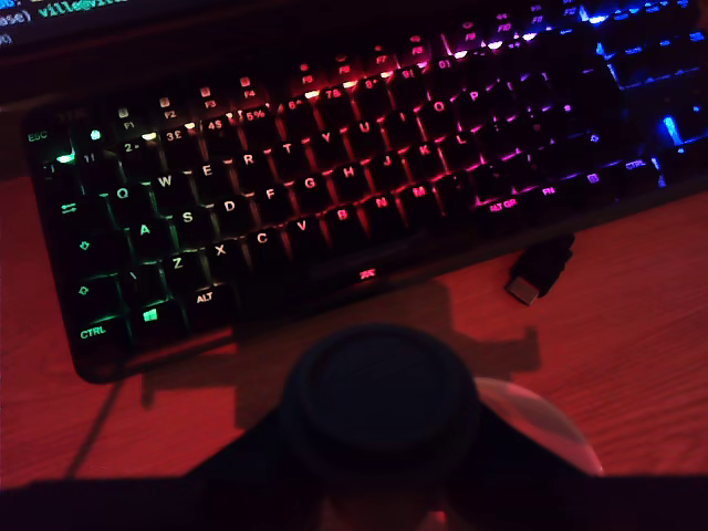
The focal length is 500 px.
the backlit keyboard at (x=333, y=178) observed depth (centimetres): 23
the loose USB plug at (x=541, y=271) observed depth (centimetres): 25
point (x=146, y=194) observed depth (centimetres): 23
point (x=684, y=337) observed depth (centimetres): 25
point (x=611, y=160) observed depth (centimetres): 25
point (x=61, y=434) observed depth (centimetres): 22
